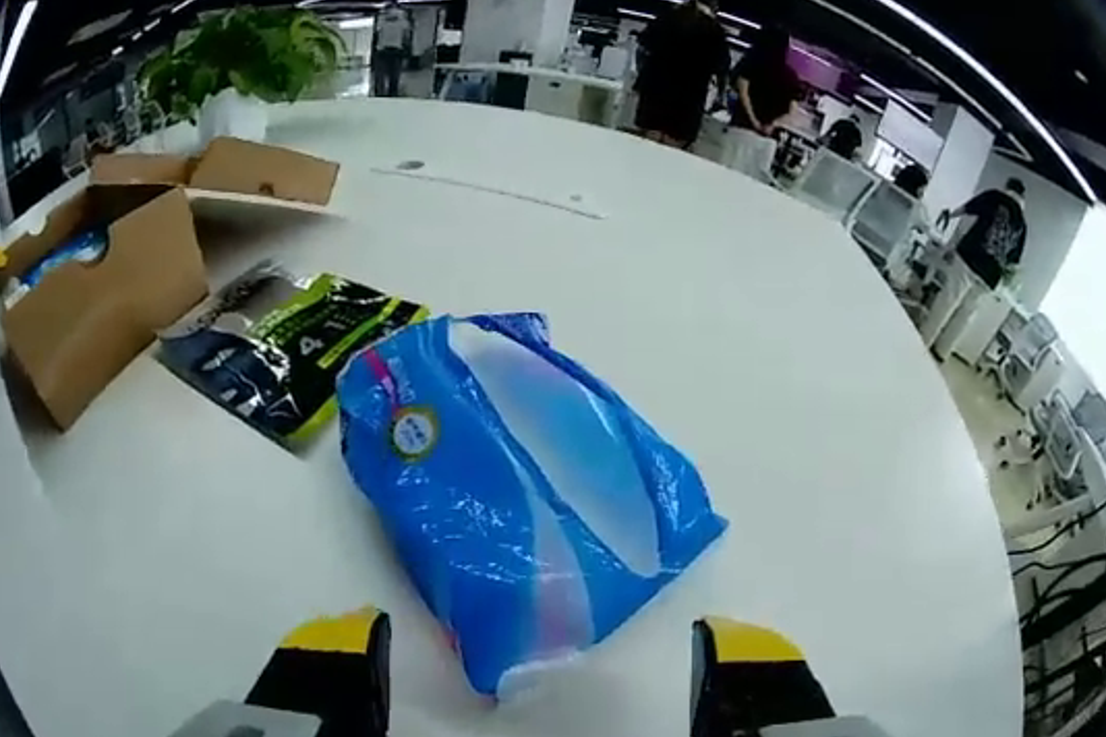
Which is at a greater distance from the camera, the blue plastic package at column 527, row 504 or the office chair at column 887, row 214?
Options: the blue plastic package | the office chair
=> the office chair
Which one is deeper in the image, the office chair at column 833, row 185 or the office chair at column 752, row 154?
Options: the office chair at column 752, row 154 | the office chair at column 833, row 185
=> the office chair at column 752, row 154
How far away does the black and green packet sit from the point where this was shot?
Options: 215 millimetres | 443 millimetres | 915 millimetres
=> 215 millimetres
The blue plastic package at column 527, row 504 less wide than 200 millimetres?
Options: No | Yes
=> Yes
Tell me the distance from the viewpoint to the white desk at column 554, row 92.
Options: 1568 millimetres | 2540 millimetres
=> 2540 millimetres
